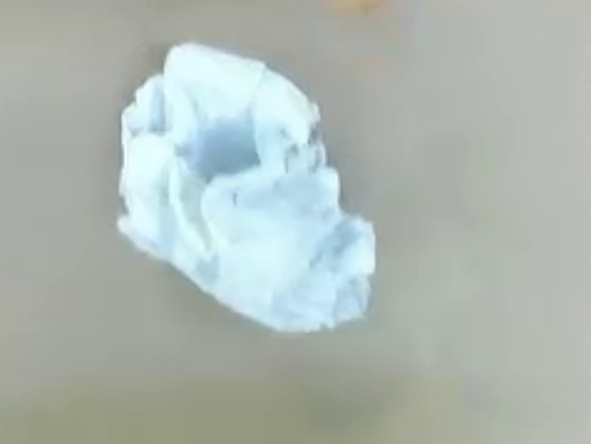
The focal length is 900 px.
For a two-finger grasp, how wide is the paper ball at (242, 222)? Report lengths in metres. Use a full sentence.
The real-world width of the paper ball at (242, 222) is close to 0.06 metres.

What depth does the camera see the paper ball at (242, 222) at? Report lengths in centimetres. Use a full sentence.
From the viewpoint of this photo, the paper ball at (242, 222) is 17 centimetres away.

